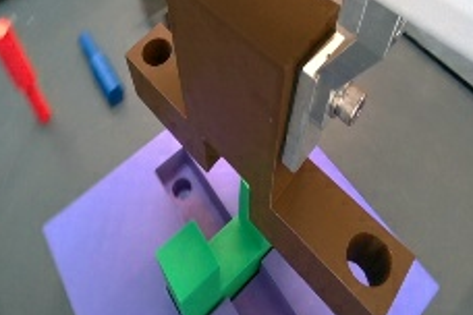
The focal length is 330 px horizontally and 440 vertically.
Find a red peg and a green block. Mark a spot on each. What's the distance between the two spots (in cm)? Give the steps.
Red peg: pixel (1, 36), depth ≈ 30.9 cm
Green block: pixel (189, 266), depth ≈ 20.3 cm
Offset across the image ≈ 23.7 cm
Depth offset = 30.9 - 20.3 = 10.6 cm
Total distance = sqrt(offset across the image^2 + depth offset^2) = sqrt(23.7^2 + 10.6^2) = 26.0 cm
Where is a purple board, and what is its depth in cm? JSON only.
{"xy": [102, 247], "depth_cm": 26.6}
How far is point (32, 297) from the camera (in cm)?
30.5
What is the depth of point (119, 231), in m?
0.272
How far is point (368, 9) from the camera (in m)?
0.092
